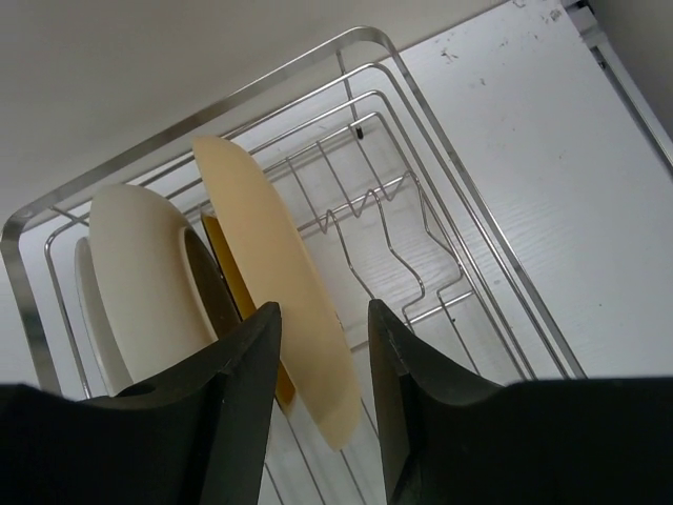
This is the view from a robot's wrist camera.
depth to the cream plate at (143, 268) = 187 mm
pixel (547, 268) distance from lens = 336 mm
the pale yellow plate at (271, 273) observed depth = 166 mm
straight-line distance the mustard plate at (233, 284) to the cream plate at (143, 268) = 43 mm
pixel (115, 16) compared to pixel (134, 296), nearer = pixel (134, 296)
